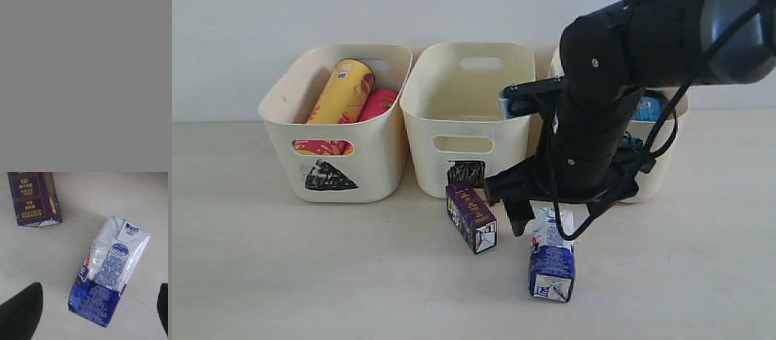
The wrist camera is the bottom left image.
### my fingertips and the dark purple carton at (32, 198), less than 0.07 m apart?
no

